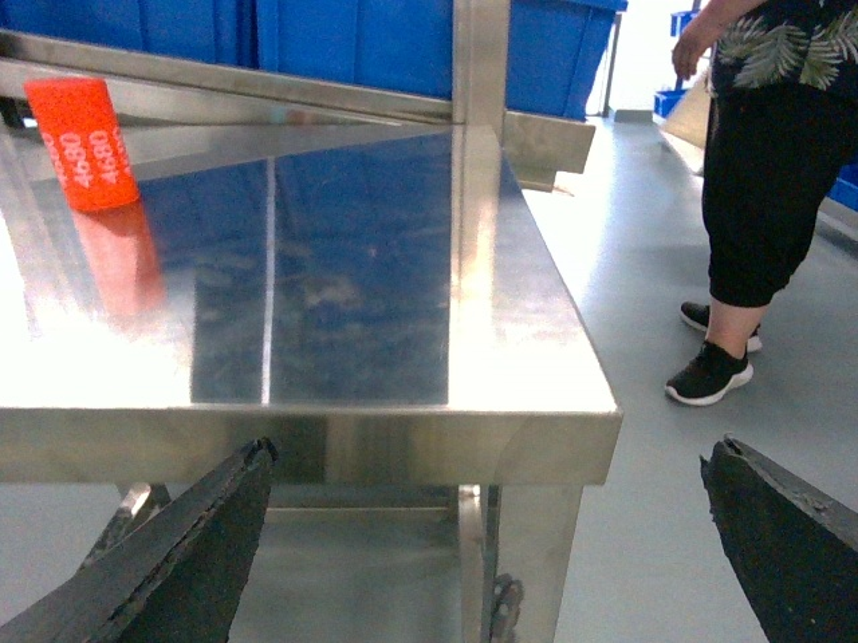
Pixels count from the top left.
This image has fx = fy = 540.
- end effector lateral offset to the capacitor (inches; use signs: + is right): -10.0
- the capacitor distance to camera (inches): 14.3
